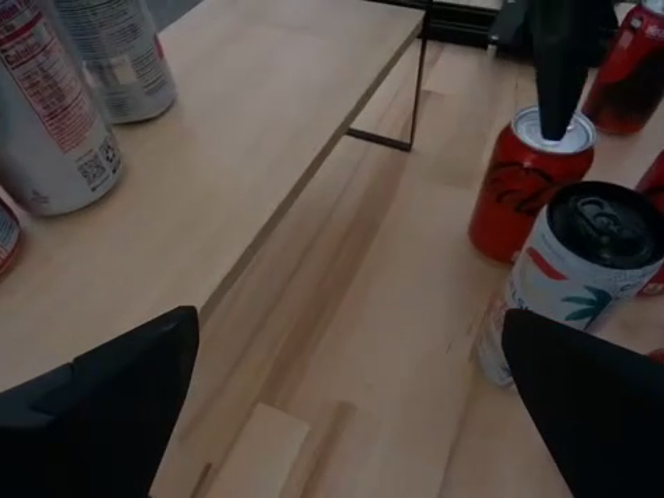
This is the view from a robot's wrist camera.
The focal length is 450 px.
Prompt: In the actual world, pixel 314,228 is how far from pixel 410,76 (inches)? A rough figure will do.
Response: 11 inches.

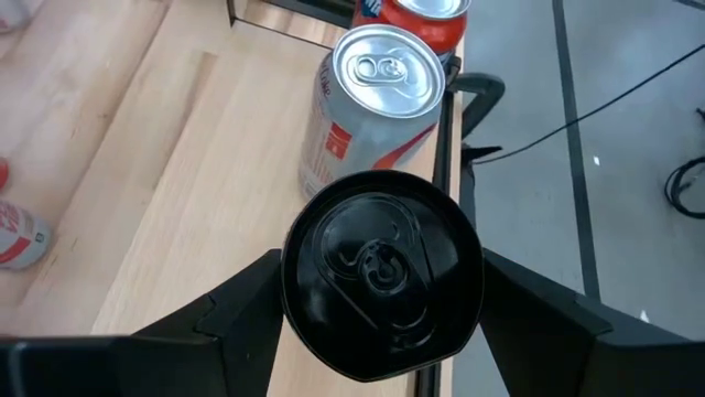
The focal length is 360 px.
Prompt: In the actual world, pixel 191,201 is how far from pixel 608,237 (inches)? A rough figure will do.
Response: 67 inches.

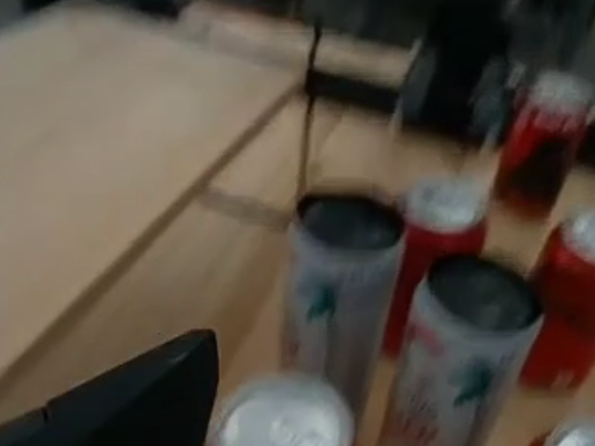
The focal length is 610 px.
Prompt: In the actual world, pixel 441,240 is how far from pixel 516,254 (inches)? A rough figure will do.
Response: 8 inches.

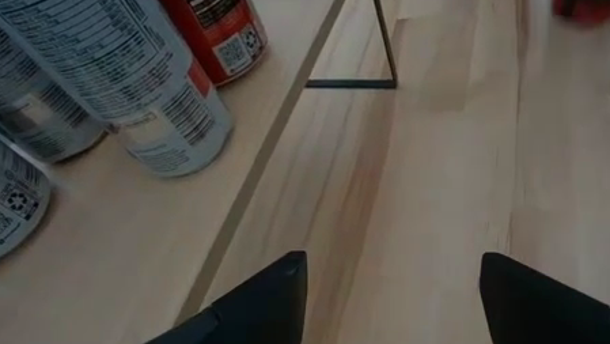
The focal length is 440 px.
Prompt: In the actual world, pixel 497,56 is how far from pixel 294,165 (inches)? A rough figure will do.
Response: 9 inches.

